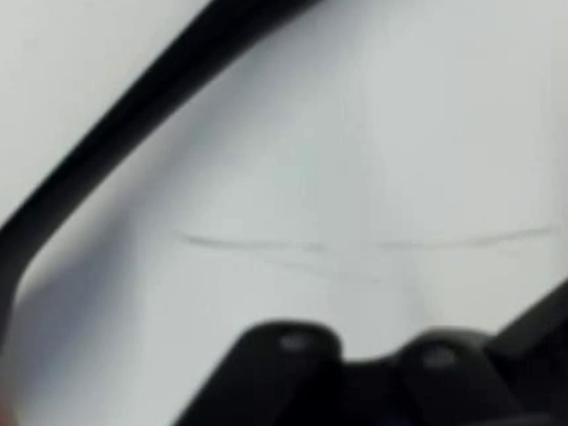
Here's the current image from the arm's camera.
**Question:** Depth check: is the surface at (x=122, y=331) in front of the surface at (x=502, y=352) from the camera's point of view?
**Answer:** No

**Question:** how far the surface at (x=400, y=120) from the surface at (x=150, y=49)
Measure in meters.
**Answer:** Around 0.06 metres

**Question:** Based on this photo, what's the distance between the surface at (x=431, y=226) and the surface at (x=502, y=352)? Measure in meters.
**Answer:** Around 0.09 metres

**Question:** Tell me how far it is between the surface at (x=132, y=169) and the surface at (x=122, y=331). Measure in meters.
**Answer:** Around 0.04 metres

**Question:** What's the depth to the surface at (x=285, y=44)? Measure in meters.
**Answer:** Around 0.22 metres

